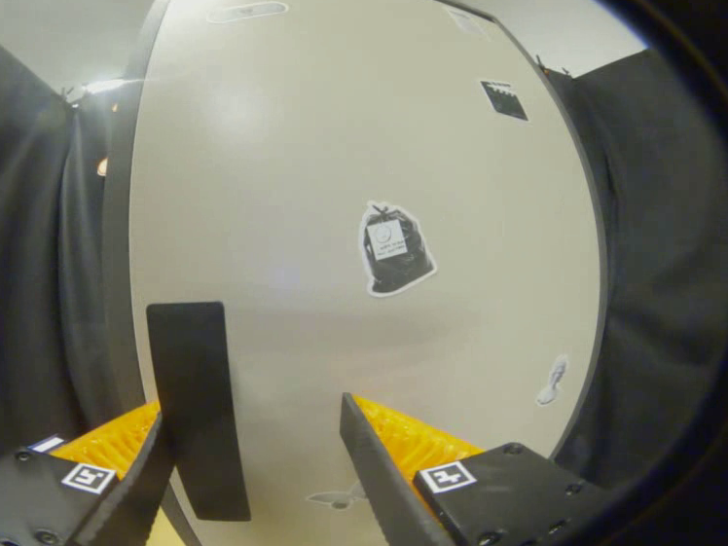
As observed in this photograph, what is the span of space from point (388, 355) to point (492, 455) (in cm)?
8.2

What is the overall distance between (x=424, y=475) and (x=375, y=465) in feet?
0.095

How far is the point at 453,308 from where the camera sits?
6.34 inches

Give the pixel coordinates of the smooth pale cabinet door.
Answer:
(308,201)

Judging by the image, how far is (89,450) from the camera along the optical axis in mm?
59

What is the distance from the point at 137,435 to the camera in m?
0.079

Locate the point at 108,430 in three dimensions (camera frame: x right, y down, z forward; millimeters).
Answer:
(-88, 69, 75)

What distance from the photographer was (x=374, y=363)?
14.9 cm

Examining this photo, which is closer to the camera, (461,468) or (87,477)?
(87,477)

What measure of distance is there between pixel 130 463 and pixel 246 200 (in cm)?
13.2

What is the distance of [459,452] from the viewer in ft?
0.296

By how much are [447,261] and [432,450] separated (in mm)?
102

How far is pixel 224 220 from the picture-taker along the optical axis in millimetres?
133

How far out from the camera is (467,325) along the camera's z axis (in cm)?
16.3

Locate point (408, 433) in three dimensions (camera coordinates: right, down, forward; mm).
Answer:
(21, 69, 107)

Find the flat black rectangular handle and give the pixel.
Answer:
[198,411]

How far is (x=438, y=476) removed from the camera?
71 mm

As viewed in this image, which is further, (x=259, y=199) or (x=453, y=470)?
(x=259, y=199)
